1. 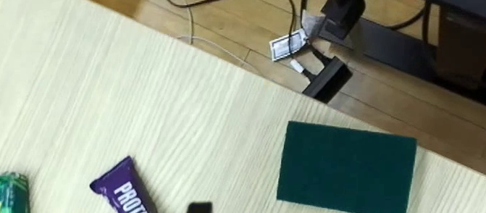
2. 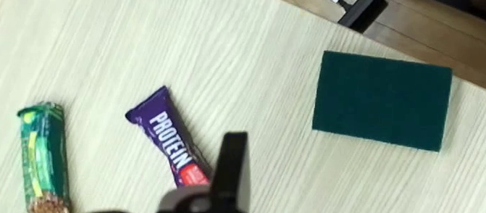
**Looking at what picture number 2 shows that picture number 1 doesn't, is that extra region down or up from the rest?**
Down

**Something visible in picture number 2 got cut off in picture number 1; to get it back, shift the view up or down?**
Down

